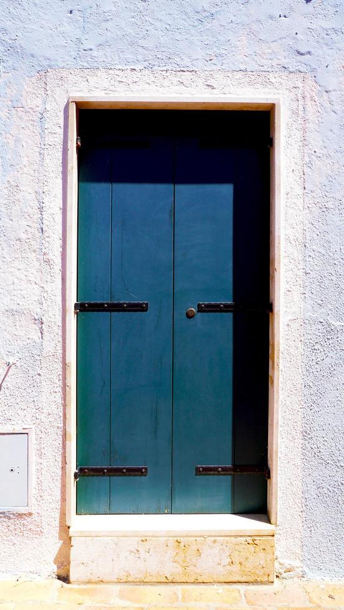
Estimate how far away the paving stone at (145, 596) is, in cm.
228.3
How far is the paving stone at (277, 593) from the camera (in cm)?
229.1
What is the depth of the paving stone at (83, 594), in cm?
228.9
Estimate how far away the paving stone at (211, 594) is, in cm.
228.5
